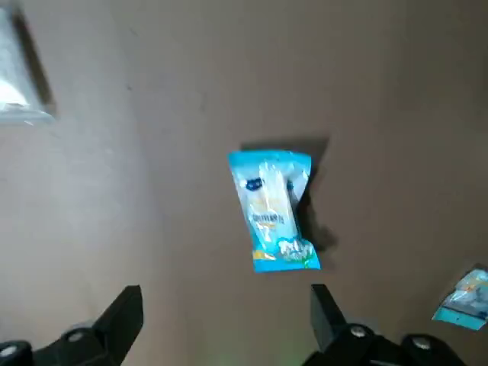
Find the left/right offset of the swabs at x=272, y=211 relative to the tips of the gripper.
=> 4.1 cm right, approximately.
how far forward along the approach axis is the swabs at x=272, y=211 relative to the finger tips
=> About 20.2 cm along the axis.
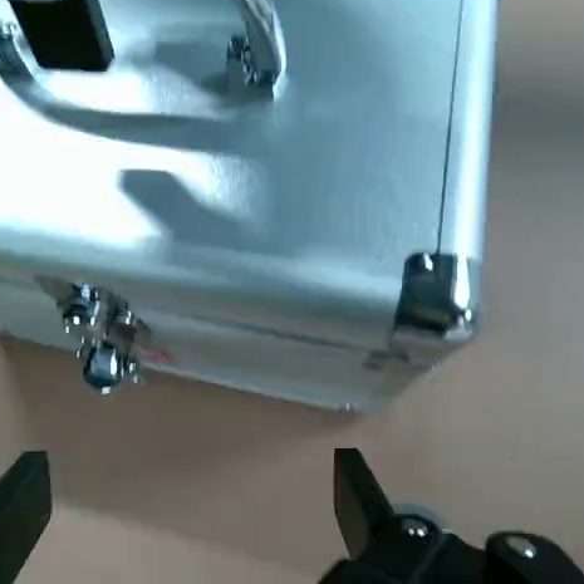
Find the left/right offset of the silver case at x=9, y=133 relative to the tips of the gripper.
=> 6.7 cm left, approximately.
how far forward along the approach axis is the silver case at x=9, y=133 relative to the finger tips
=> About 2.7 cm along the axis.
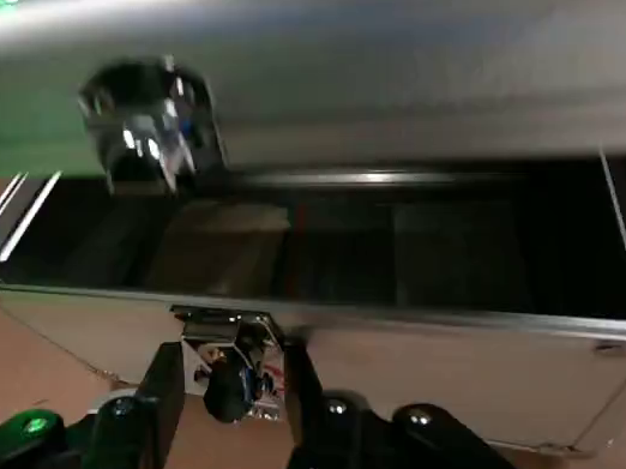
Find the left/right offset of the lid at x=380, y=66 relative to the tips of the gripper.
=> 3.4 cm right, approximately.
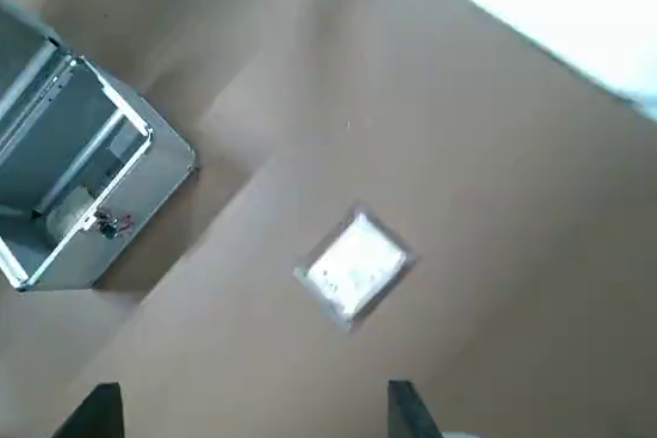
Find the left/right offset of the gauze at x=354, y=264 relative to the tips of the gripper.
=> 9.0 cm right, approximately.
